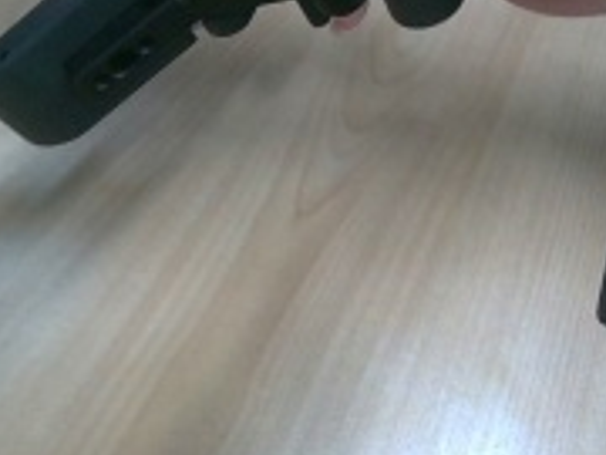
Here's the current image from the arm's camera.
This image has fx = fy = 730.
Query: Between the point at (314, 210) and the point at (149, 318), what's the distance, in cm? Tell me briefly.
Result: roughly 6.8 centimetres
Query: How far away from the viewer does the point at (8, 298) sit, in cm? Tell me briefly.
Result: 20.2 centimetres from the camera.
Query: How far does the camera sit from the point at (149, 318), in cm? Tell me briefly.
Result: Around 21.0 centimetres.
